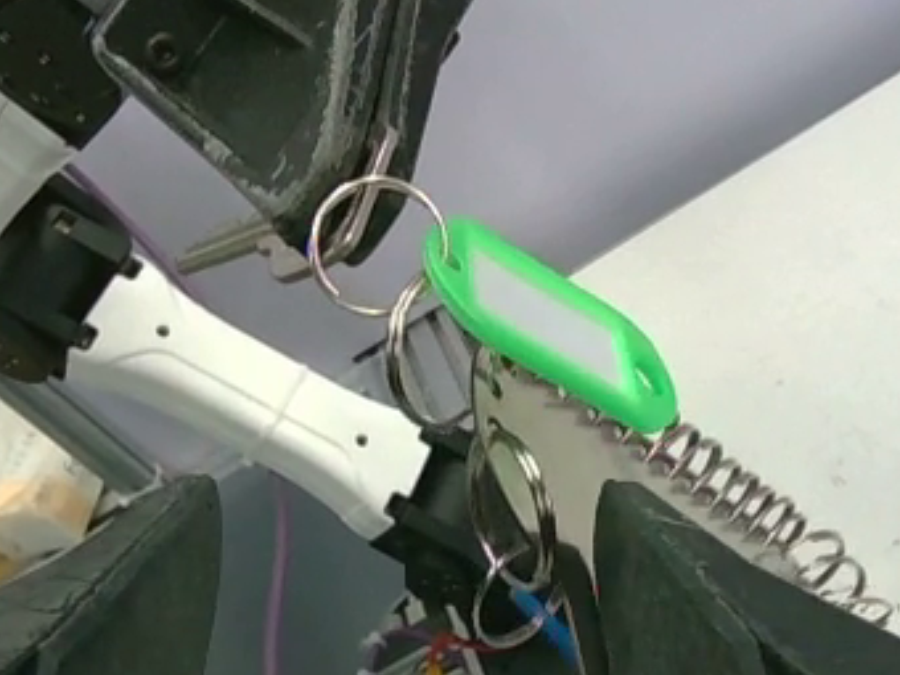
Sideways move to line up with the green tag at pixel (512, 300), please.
right by 1.4 cm
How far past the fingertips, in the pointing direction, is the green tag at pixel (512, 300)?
about 1.1 cm
